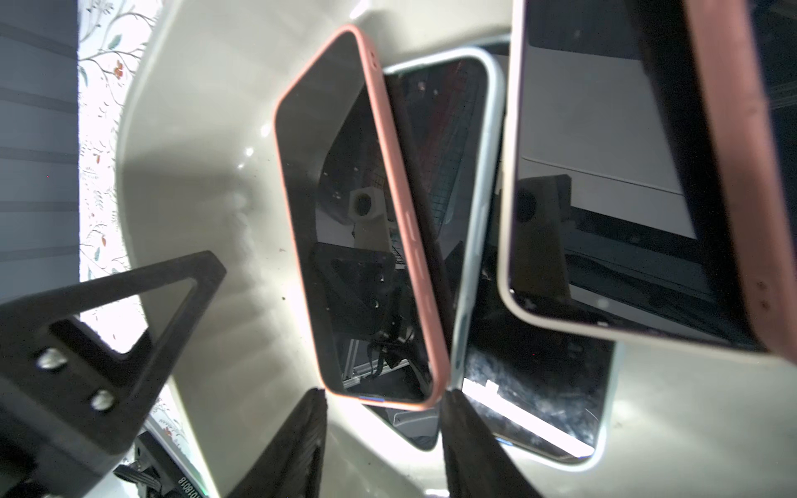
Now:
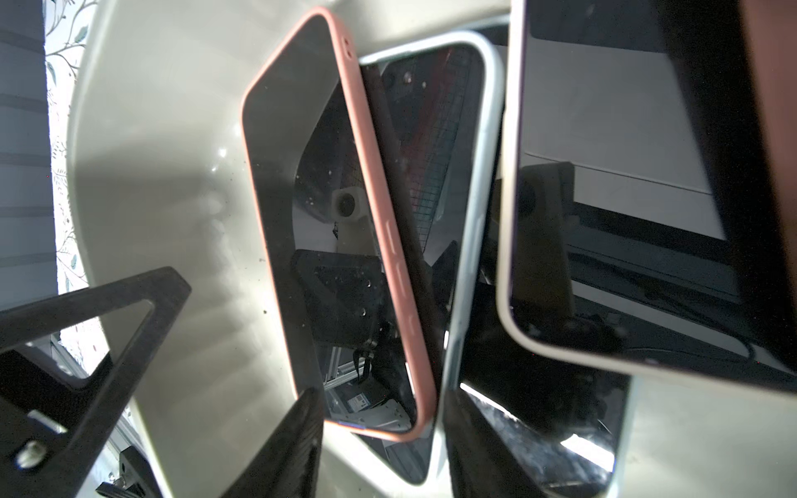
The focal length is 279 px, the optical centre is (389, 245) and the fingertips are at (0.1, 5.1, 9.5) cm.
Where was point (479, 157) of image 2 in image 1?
[483, 153]
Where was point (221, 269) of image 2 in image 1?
[244, 259]
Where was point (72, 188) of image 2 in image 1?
[120, 181]
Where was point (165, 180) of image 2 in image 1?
[197, 175]
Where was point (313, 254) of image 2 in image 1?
[331, 248]
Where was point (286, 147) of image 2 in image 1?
[312, 149]
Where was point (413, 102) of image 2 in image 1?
[426, 107]
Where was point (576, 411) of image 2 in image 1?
[567, 380]
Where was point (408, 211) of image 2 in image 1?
[425, 202]
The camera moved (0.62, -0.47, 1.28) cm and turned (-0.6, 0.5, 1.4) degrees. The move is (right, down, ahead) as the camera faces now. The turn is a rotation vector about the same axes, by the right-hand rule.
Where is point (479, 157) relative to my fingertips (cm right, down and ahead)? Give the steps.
Match in image 1: (483, 153)
Lens distortion: small
Corrected for the turn = (483, 153) rotated by (0.6, -0.5, -1.4) degrees = (478, 148)
Shift in y = 148 - 157 = -9 px, too small to triangulate
Depth ~ 8.9 cm
Right of the camera ~ 2.9 cm
Down from the camera ~ -2.6 cm
From the fingertips = (right, down, depth) - fingertips = (2.9, -2.6, 8.9) - (0.1, 5.1, 9.5) = (2.8, -7.7, -0.6) cm
Between the fingers? no
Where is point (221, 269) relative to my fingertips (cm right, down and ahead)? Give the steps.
Match in image 1: (244, 259)
Lens distortion: small
Corrected for the turn = (244, 259) rotated by (0.6, -0.5, -1.4) degrees = (241, 260)
Shift in x = 241 - 221 = 20 px
Pixels from centre = 241 - 389 = -148 px
Depth = (focal length * move right - pixels from centre * move ahead) / shift = (279 * 0.62 - (-148) * 1.28) / 20 = (172.98 - (-189.44)) / 20 = 362.42 / 20 = 18.1 cm
Right of the camera = (x - centre x) * depth / focal length = (221 - 389) * 18.1 / 279 = -10.9 cm
Down from the camera = (y - centre y) * depth / focal length = (269 - 245) * 18.1 / 279 = 1.6 cm
From the fingertips = (right, down, depth) - fingertips = (-10.9, 1.6, 18.1) - (0.1, 5.1, 9.5) = (-11.0, -3.5, 8.6) cm
Between the fingers? no
